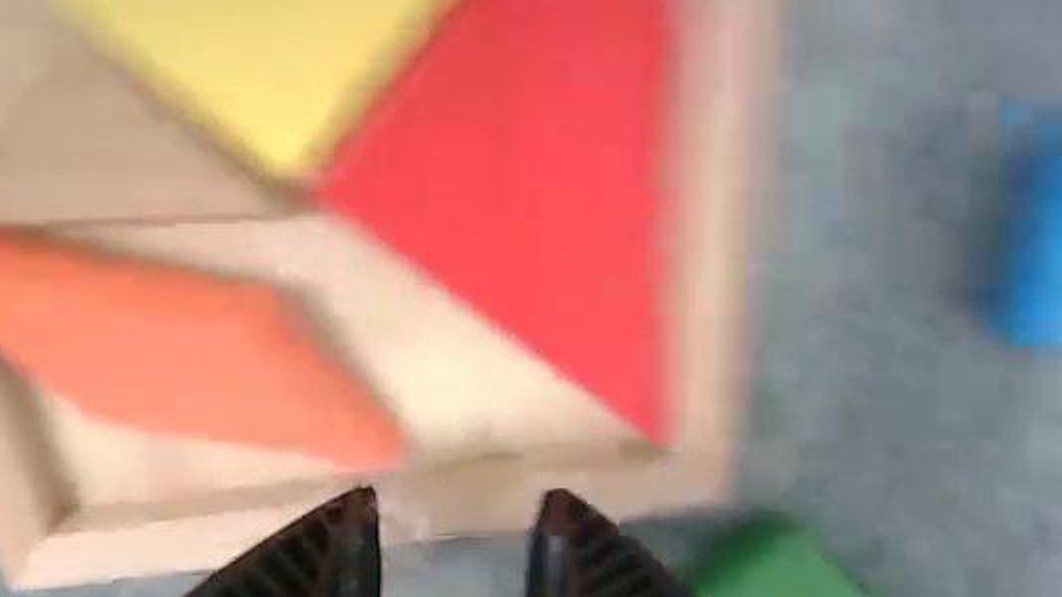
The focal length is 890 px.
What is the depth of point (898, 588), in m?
0.170
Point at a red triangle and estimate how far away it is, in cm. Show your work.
Position in the image: (505, 161)
Edge pixels: (329, 164), (659, 170)
Size in the image = sqrt((659 - 329)^2 + (170 - 164)^2) = 330 px
Actual size: about 4.5 cm
Distance from the camera = focal length * actual size / size in the image = 890 * 4.5 / 330 = 12.1 cm
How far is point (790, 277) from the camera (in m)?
0.140
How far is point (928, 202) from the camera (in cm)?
13.6
